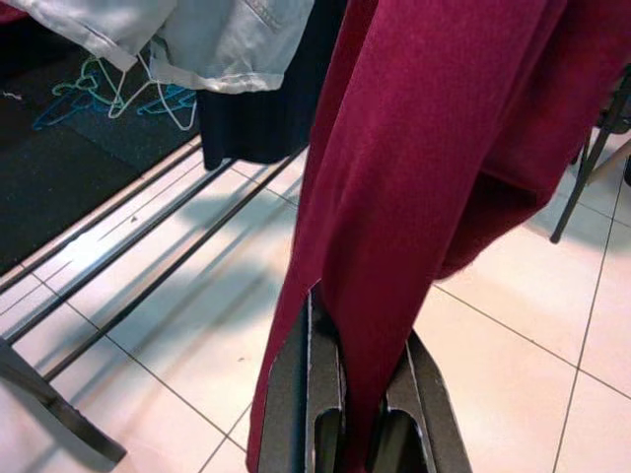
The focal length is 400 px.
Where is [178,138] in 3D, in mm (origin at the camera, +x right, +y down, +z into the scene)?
(-425, -291, 1206)

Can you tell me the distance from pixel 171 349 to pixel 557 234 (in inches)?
41.41

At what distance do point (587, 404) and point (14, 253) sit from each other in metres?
1.30

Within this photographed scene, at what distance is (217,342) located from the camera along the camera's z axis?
84.1 cm

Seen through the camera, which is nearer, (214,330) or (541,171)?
(541,171)

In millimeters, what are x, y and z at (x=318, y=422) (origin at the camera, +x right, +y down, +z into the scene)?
(0, 29, 62)

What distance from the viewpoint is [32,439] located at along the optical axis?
695 mm

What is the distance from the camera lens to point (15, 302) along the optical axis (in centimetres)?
83.9

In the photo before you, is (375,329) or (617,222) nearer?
(375,329)

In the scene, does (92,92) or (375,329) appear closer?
(375,329)

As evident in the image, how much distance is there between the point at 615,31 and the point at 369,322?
2.67 inches

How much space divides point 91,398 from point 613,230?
1.40m

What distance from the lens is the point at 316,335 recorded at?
0.07 metres

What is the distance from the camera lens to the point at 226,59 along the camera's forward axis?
476mm

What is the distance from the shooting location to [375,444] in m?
0.07

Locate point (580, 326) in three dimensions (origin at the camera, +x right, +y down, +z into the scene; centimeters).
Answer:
(63.3, 22.5, 95.3)

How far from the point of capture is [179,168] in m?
1.14

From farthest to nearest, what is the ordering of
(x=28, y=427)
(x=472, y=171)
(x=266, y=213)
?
(x=266, y=213) → (x=28, y=427) → (x=472, y=171)

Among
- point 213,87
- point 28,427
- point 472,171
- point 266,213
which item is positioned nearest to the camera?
point 472,171

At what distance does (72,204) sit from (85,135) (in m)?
0.28

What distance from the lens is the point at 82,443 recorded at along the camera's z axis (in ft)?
2.30

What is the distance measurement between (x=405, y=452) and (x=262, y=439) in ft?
0.08

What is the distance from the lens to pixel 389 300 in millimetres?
67
